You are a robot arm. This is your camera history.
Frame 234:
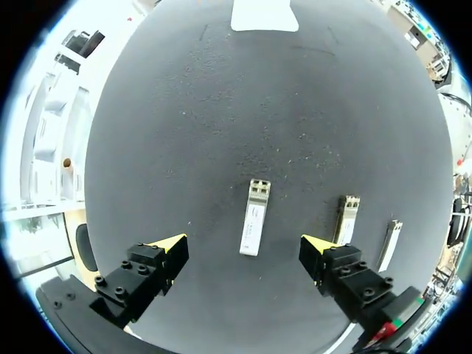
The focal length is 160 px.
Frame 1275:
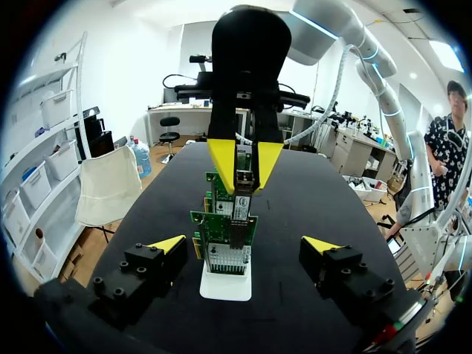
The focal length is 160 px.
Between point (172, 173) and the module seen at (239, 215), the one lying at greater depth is point (172, 173).
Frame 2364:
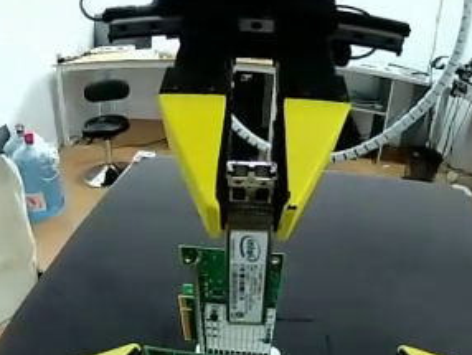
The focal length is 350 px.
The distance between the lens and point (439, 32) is 243.7 centimetres.
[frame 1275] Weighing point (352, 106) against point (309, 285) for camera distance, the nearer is point (309, 285).
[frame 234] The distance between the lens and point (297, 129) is 11.0 centimetres.
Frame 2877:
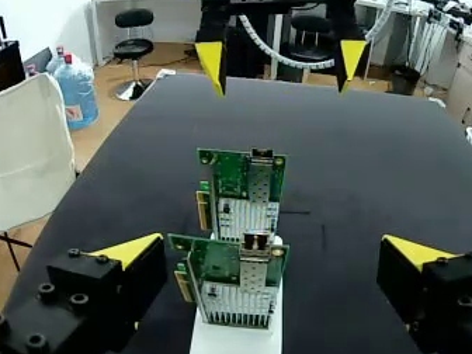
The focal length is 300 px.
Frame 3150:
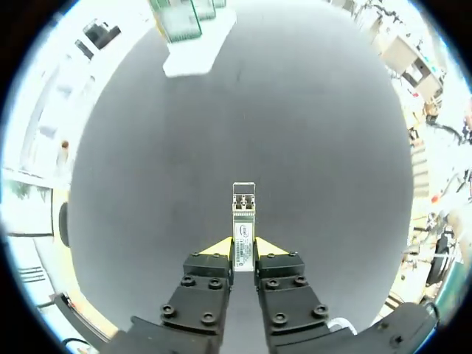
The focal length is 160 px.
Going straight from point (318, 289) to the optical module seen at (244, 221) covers 14.0 centimetres.
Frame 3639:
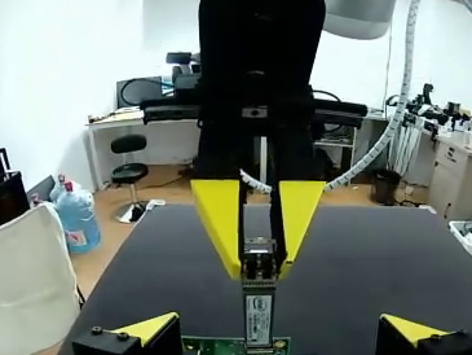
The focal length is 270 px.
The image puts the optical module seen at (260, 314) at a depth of 11.8 centimetres.
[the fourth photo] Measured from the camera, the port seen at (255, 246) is 15.2 centimetres away.
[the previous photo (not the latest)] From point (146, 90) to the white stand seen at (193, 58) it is 9.3 centimetres.
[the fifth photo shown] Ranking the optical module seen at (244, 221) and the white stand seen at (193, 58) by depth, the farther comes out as the white stand.
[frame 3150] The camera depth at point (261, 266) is 7.3 centimetres.
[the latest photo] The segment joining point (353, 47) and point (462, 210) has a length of 195.6 centimetres.
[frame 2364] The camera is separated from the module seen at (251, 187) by 11.4 centimetres.
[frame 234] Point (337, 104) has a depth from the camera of 10.6 centimetres.
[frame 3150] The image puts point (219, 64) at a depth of 18.4 centimetres.
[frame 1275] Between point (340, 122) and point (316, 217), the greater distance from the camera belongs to point (340, 122).
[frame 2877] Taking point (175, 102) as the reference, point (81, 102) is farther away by 116.3 centimetres.
